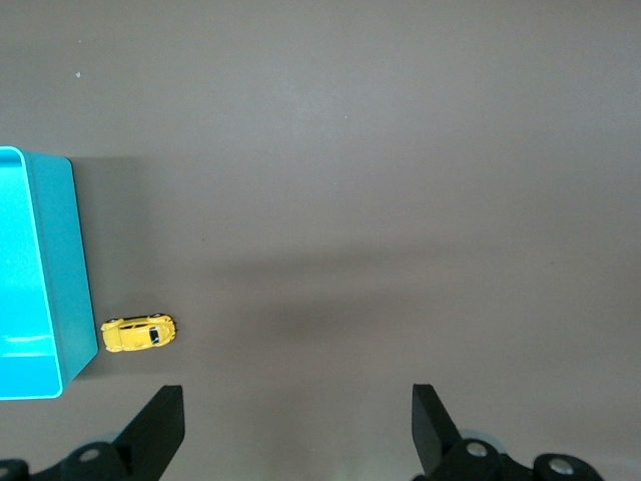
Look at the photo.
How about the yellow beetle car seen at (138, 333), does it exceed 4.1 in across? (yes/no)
no
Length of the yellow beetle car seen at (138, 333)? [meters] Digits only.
0.107
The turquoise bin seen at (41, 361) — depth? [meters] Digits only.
0.581
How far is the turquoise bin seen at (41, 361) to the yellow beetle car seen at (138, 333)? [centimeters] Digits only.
16.7
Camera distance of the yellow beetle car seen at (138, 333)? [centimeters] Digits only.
55.9
